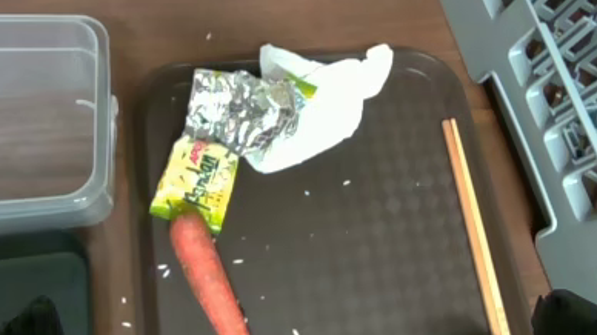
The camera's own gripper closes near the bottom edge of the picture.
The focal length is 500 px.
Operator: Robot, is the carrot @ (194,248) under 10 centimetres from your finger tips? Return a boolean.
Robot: false
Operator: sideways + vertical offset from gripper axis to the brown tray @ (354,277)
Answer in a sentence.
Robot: Shift 4.4 centimetres to the right and 19.9 centimetres down.
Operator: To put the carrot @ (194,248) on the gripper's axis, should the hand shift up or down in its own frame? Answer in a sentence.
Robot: In the end effector's frame, pointing straight at the carrot @ (194,248) requires the gripper to move down.
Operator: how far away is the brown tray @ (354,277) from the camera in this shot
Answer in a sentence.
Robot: I'd estimate 39.6 centimetres.
